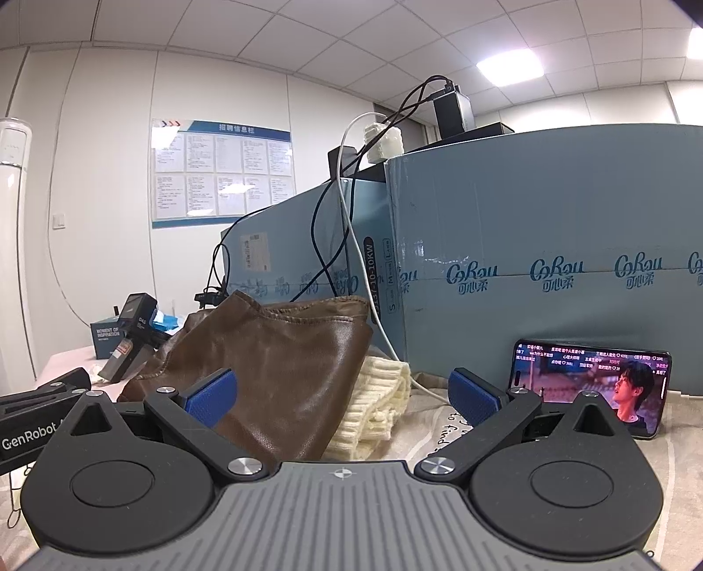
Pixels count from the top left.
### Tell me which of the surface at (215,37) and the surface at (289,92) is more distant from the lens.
the surface at (289,92)

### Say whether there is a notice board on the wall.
Yes, a notice board is on the wall at the left.

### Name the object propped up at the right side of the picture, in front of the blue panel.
A phone

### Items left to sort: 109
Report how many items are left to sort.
There are 109 items left to sort.

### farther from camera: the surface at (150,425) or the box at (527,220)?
the box at (527,220)

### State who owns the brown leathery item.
Can't tell from the photo

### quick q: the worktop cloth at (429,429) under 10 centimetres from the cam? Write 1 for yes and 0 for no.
0

